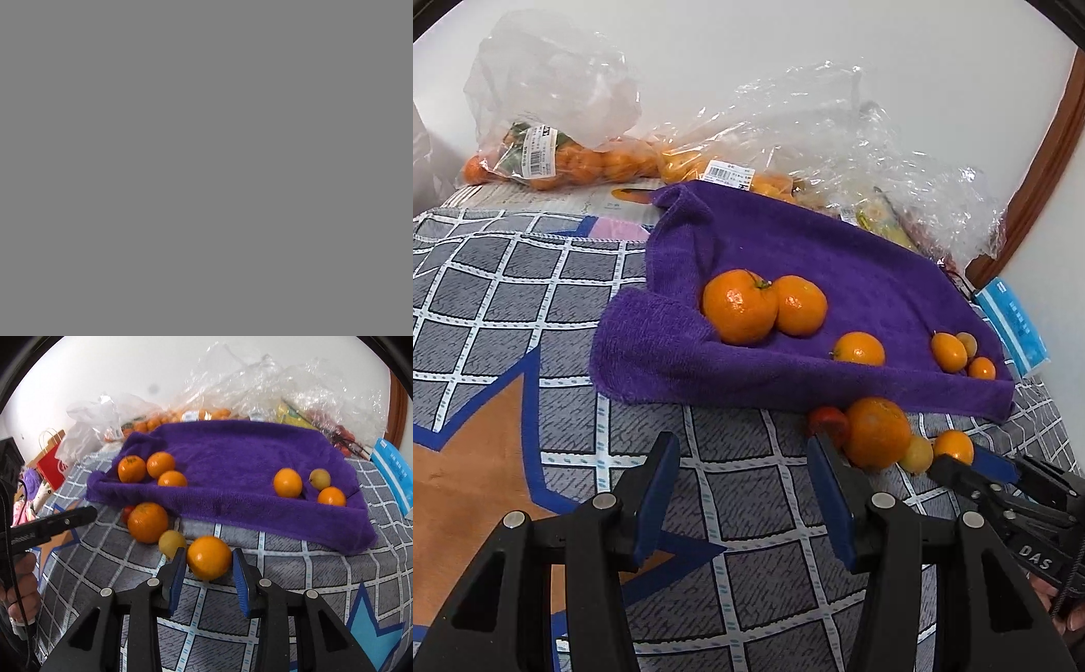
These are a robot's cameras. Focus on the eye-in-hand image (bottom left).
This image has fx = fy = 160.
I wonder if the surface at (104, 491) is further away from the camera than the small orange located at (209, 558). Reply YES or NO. YES
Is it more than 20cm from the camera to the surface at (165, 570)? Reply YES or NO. NO
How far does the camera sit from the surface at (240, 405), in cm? 30.1cm
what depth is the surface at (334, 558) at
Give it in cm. 10.7cm
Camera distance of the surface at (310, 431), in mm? 216mm
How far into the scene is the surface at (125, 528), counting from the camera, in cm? 16.6cm
